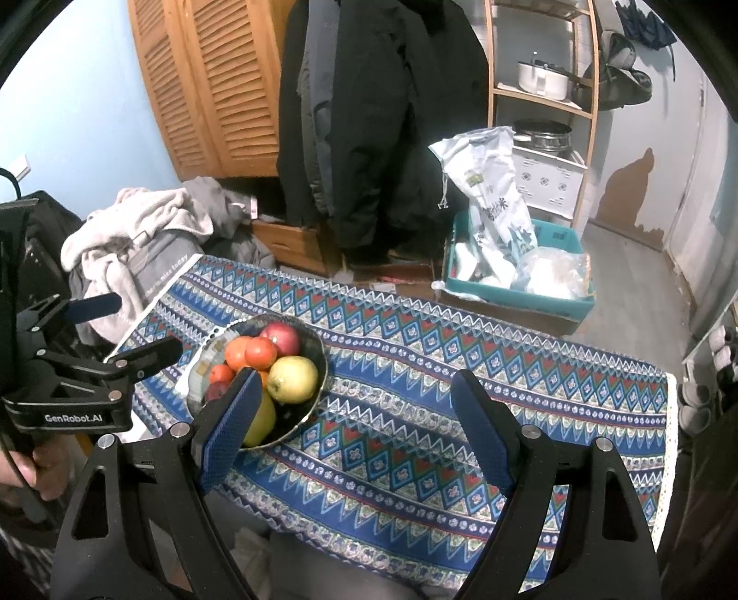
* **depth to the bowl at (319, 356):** 0.41 metres.
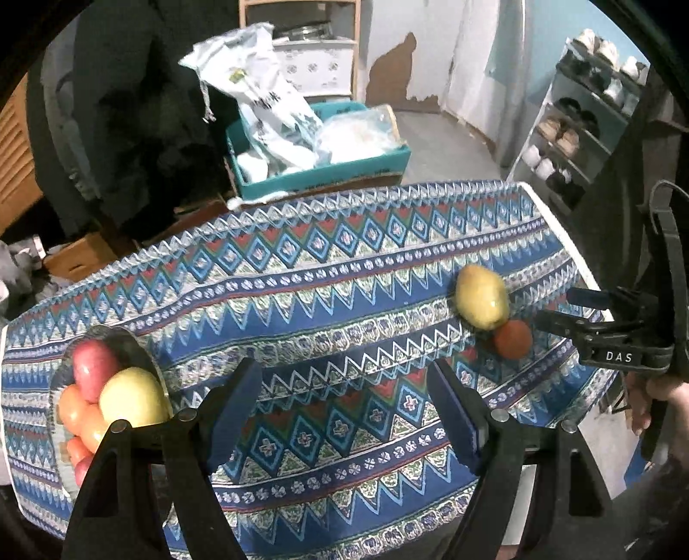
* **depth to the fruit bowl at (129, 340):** 0.20 metres.
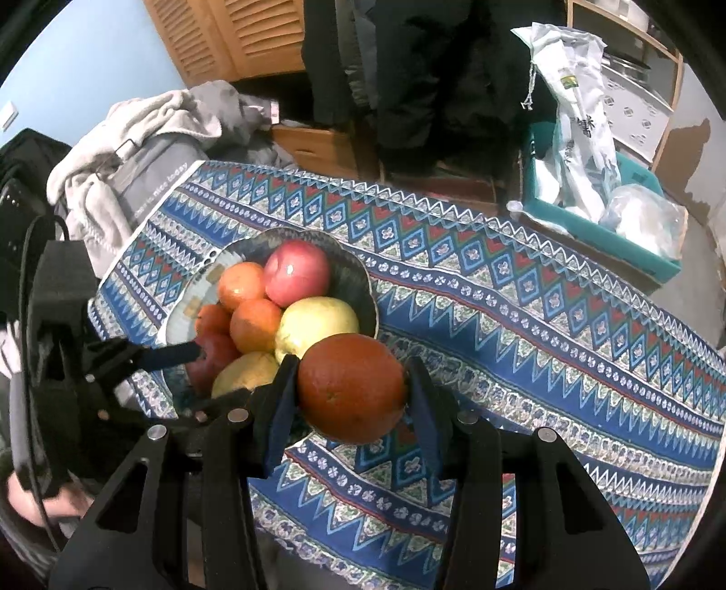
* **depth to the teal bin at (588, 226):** 0.30 metres.
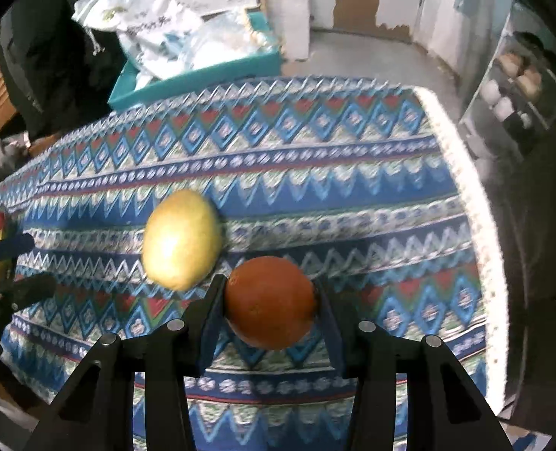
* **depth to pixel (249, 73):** 0.36 metres.
